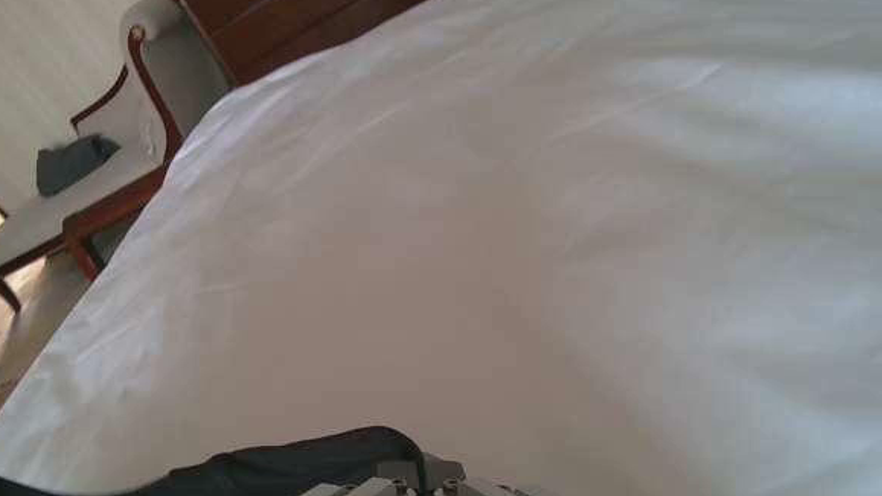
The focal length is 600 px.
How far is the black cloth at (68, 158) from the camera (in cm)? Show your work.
True size ≈ 43.7 cm
Endpoints: (37, 178), (105, 137)
Size in pixels = sqrt((105 - 37)^2 + (178 - 137)^2) = 79 px
Distance = focal length * true size / size in pixels = 600 * 43.7 / 79 = 331.9 cm
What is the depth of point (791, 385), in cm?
26.1
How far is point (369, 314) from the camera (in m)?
0.453
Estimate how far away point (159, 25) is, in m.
2.456
